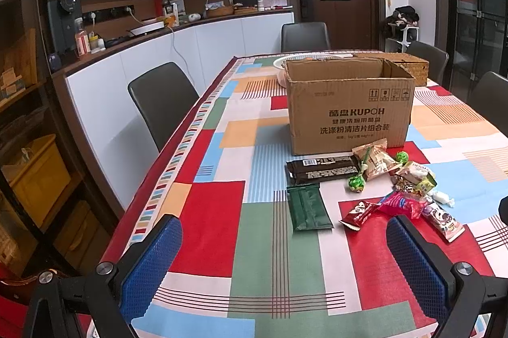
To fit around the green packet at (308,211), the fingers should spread 4.9 cm.
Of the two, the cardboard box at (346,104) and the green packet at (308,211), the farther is the cardboard box.
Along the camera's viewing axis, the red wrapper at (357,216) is 30.7 cm out.
